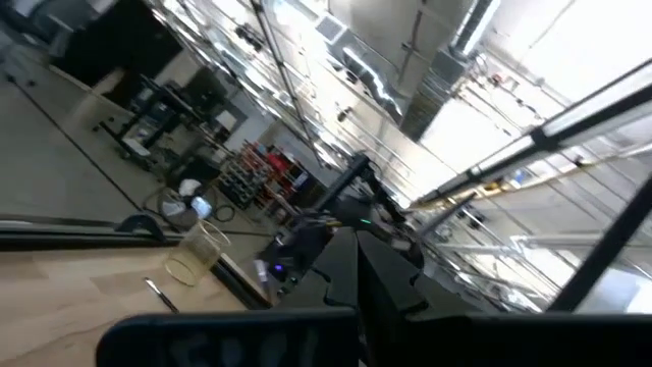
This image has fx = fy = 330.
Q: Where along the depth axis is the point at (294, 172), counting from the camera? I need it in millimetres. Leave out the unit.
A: 4081
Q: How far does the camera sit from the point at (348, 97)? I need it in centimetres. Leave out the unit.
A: 384.0
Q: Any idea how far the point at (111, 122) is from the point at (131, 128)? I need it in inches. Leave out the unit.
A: 8.5
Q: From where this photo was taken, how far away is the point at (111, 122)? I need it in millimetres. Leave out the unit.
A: 3361
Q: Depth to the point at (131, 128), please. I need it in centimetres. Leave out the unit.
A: 337.2
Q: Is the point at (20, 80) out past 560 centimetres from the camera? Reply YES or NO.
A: NO
